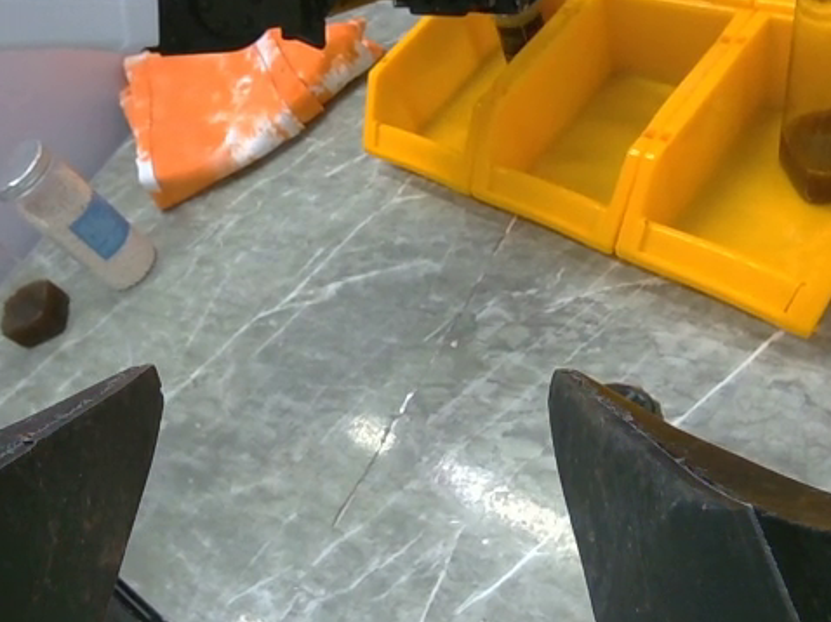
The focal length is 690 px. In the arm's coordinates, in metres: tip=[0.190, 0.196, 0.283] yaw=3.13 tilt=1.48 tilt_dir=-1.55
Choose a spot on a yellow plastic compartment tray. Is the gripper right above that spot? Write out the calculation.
Yellow plastic compartment tray: at (567, 117)
Going straight down, the gripper lands at: (575, 610)
Offset right in the picture: about 0.052 m
Offset up in the picture: about 0.354 m
Picture right, in the arm's axes = (cos(yaw), sin(yaw)) = (cos(3.13), sin(3.13)) = (-1.000, 0.012)
Picture up, in the arm's axes = (-sin(yaw), cos(yaw)) = (-0.012, -1.000)
Move = offset right * picture right + offset up * picture up = 0.052 * (-1.000, 0.012) + 0.354 * (-0.012, -1.000) = (-0.056, -0.353) m
New position = tip + move = (0.190, 0.196) + (-0.056, -0.353) = (0.134, -0.157) m
Length of the move = sqrt((-0.056)^2 + (-0.353)^2) = 0.357 m
Lined up (within 0.02 m)? 0.357 >= 0.02, so no
